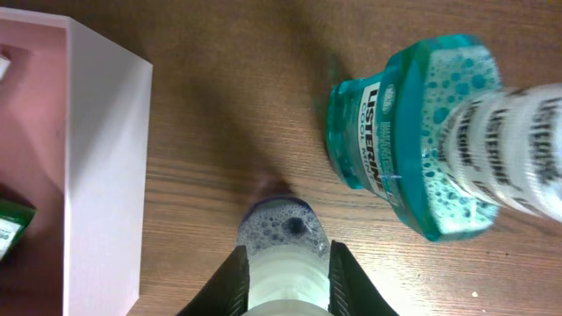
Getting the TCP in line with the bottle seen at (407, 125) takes 0.045 metres to the right and 0.040 metres up.
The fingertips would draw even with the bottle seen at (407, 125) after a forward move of 0.023 metres.
